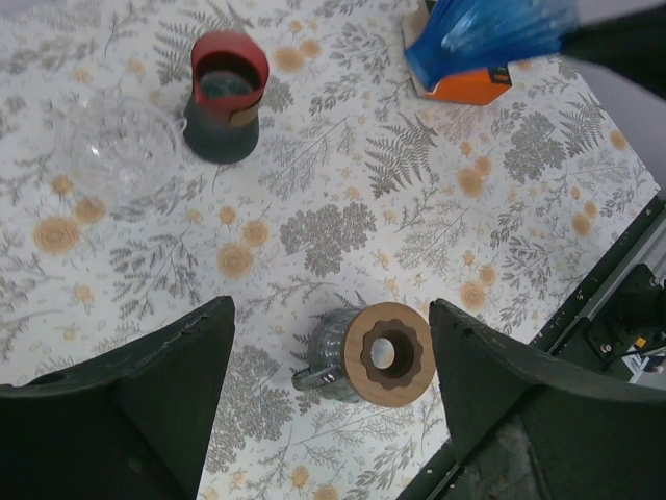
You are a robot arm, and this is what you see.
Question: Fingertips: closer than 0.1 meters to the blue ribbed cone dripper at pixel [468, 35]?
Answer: No

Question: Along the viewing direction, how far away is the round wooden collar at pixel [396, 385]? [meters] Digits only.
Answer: 0.385

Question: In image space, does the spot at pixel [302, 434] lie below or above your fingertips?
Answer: Below

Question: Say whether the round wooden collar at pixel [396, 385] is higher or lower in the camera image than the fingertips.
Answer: Lower

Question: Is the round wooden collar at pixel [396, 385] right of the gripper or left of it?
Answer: right

